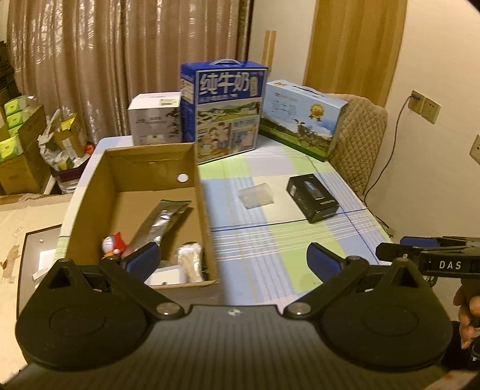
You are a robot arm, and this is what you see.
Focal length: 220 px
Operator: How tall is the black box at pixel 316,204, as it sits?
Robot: I'd say 4.5cm.
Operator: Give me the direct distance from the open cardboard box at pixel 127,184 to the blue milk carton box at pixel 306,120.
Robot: It comes to 57.3cm.
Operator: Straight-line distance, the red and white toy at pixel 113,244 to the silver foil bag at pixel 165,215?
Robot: Around 11.7cm, point to point.
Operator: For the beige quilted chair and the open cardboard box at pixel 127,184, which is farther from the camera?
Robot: That's the beige quilted chair.
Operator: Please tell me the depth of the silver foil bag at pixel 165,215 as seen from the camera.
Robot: Roughly 41.6cm.
